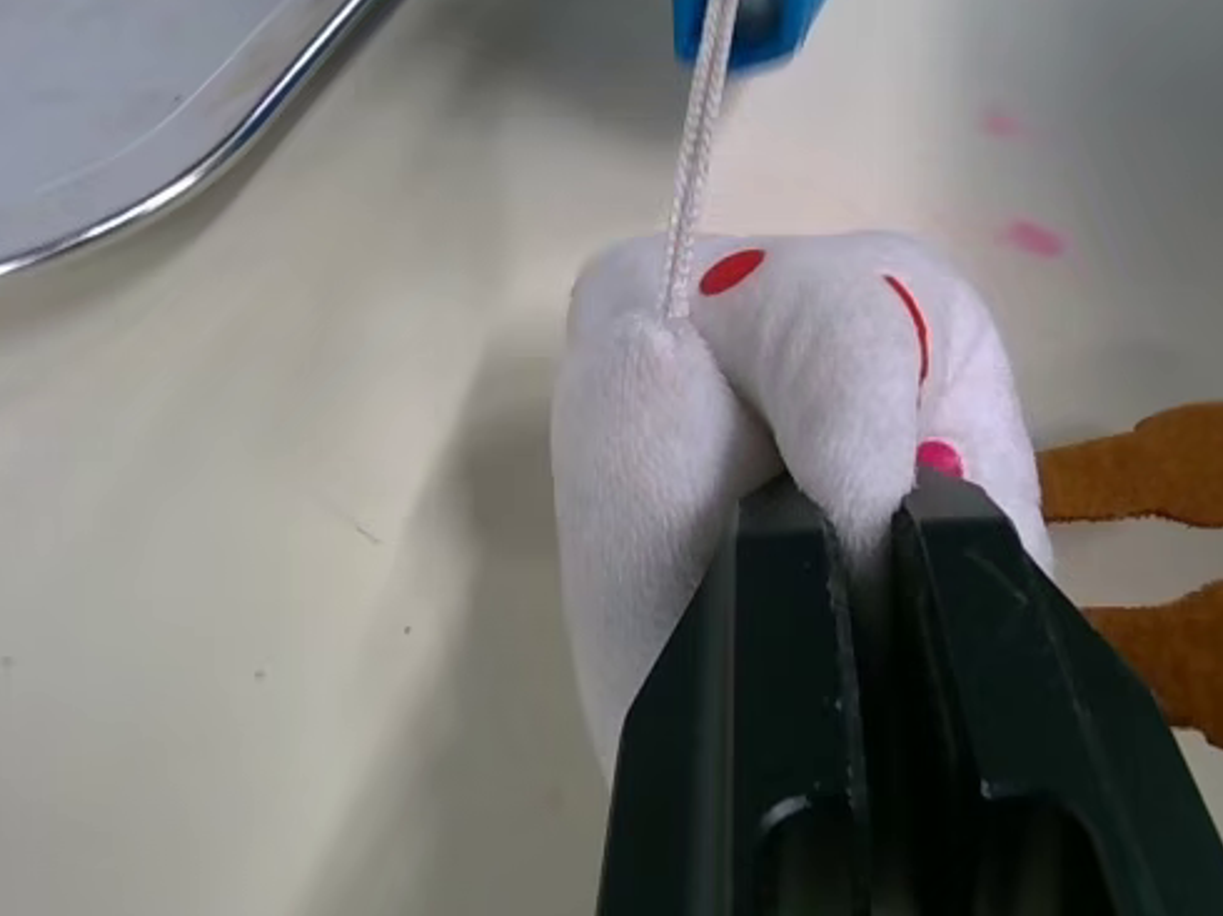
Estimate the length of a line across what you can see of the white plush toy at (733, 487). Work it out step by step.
Real span ≈ 5.2 cm
Opposite edges: (556, 525), (1025, 425)
Span in the image = sqrt((1025 - 556)^2 + (525 - 425)^2) = 480 px
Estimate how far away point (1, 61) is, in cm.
17.7
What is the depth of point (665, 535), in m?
0.09
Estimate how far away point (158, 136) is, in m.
0.16
